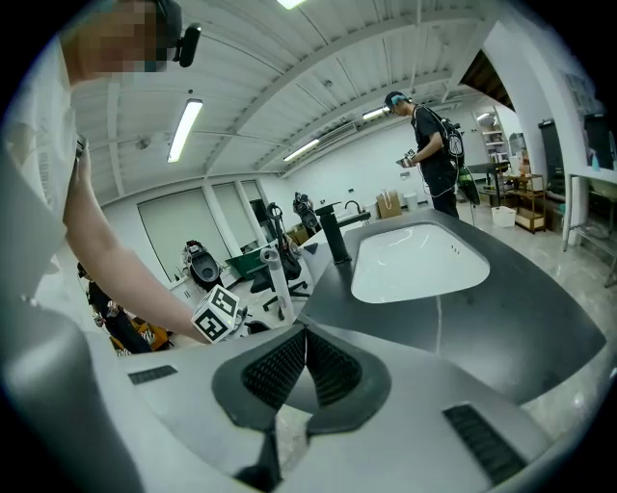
<question>For my depth test, please say which of the surface at x=322, y=196 and the surface at x=193, y=293 is the farther object. Tell me briefly.</question>
<answer>I think the surface at x=322, y=196.</answer>
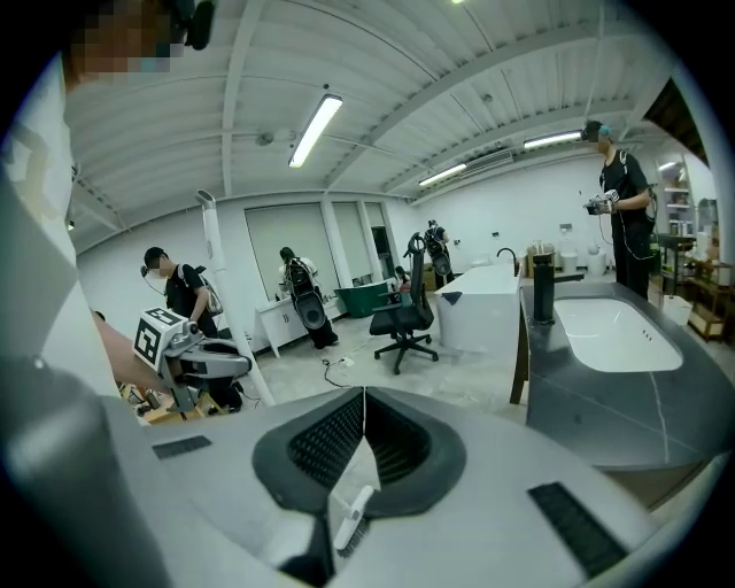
<question>For my depth test, please say which of the surface at x=459, y=261 and the surface at x=296, y=221 is the farther object. Tell me briefly.</question>
<answer>I think the surface at x=459, y=261.</answer>
